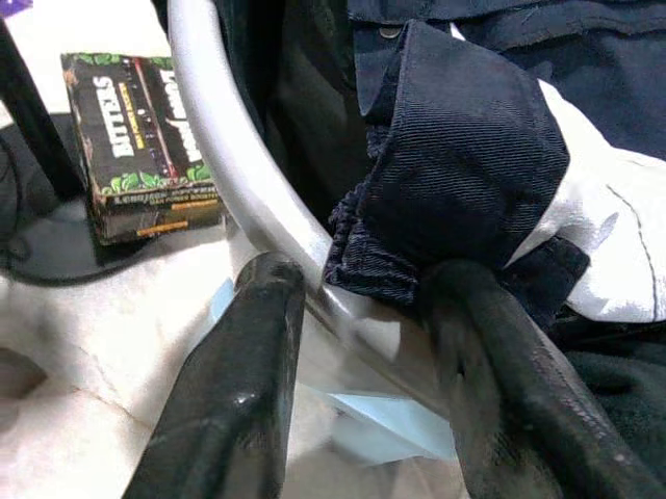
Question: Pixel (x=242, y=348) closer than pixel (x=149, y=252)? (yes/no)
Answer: yes

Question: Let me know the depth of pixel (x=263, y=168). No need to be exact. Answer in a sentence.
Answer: That's 4 in.

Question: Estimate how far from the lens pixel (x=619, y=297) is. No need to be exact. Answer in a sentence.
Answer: I'd estimate 4 in.

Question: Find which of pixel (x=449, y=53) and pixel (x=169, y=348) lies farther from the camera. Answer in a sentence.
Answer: It would be pixel (x=169, y=348).

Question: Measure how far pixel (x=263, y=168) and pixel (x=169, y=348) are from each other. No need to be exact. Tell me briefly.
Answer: ~24 in

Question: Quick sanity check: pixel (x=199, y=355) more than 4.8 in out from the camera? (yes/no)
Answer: no

